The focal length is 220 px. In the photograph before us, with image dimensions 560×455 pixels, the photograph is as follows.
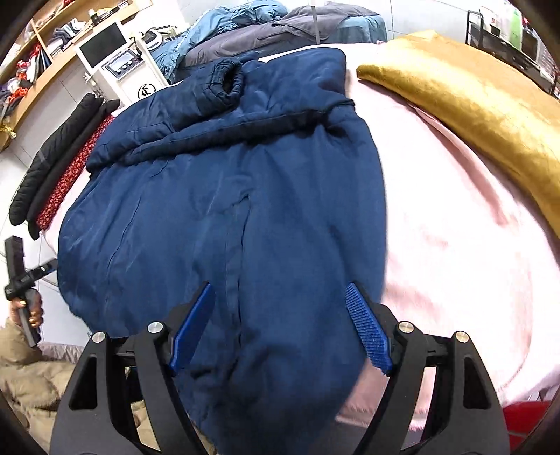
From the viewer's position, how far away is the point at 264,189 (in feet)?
0.633

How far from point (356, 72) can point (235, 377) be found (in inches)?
17.22

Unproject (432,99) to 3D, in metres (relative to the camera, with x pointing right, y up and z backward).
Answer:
(0.184, 0.156, -0.178)

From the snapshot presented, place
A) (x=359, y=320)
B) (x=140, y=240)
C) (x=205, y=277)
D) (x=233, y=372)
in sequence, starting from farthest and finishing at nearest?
(x=140, y=240) > (x=205, y=277) > (x=233, y=372) > (x=359, y=320)

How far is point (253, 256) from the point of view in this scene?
0.168 metres

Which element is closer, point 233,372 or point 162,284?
point 233,372

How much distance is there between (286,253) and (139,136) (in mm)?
367

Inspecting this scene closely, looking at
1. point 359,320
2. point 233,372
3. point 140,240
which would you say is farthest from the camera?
point 140,240

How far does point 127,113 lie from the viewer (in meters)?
0.359

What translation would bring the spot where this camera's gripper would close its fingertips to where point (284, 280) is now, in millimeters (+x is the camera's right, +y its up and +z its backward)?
(2, -1, -22)

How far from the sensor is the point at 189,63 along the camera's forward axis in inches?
43.02

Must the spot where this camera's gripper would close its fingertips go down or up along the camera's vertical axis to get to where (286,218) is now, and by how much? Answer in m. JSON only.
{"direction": "up", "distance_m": 0.044}

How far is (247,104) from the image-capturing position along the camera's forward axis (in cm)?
28.8

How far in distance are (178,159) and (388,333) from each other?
1.064 feet

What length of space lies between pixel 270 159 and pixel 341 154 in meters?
0.078

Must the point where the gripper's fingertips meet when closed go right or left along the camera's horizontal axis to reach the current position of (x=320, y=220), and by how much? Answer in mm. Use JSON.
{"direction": "right", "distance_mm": 29}

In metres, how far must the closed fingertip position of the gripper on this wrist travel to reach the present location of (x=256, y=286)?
0.034

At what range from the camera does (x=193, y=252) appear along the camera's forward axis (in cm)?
19.3

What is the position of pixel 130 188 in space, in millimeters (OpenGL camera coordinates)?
(-245, 64, -285)

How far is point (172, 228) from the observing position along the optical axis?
21.5 cm

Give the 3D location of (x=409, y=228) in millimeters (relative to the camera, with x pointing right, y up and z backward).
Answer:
(107, 0, -158)

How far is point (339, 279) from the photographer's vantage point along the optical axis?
138mm

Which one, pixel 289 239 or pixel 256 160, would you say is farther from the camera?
pixel 256 160

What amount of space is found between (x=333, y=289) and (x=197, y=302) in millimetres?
86

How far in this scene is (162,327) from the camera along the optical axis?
69 millimetres

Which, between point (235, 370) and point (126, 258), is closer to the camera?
point (235, 370)

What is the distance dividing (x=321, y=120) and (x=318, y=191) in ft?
0.321
